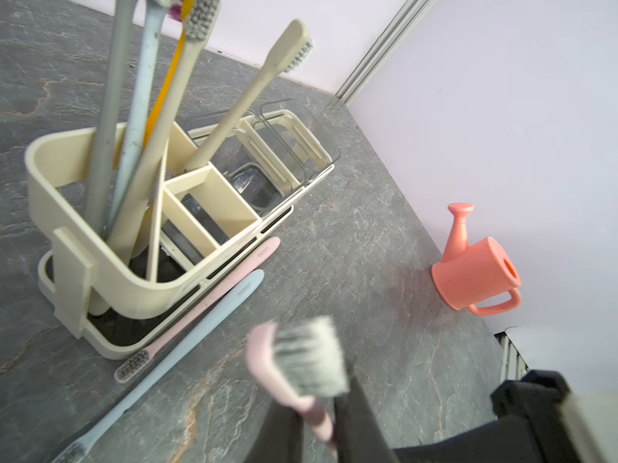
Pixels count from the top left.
Q1. Distance of the cream caddy at (59, 208) from the lens? Roughly is fine.
A1. 10 cm

Q2. What's the length of the vector from point (431, 307) to the cream caddy at (59, 208)? Roughly is fine.
A2. 50 cm

Q3. How do point (158, 369) and point (507, 191) compare, which is closer to the camera?
A3. Point (158, 369)

Q4. nearer the camera? point (494, 349) or point (96, 61)
A4. Point (96, 61)

Q5. between point (586, 340) and point (431, 307) which is further from camera
A5. Point (586, 340)

Q6. How far is point (96, 61) to point (494, 349)? Roughly is fine.
A6. 78 cm

Q7. How far apart are point (507, 191) and point (158, 369) in real space, point to point? Roughly is fine.
A7. 69 cm

Q8. Work out how far point (444, 201) is from the camera's viewpoint. Roughly is fine.
A8. 65 cm

